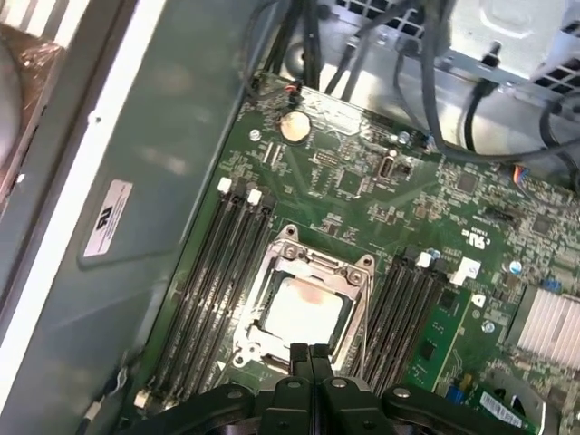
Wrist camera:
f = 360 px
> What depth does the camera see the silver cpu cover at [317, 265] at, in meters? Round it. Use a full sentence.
The camera sees the silver cpu cover at [317, 265] at a depth of 0.24 m.
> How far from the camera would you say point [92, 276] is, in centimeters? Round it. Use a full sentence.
The z-distance from the camera to point [92, 276] is 14 cm.
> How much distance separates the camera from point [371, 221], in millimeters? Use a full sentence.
From the lens, point [371, 221] is about 243 mm away.
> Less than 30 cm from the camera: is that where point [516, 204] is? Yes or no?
yes
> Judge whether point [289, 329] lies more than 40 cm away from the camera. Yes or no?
no
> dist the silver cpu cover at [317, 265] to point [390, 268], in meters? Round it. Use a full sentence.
The distance from the silver cpu cover at [317, 265] to point [390, 268] is 0.05 m.
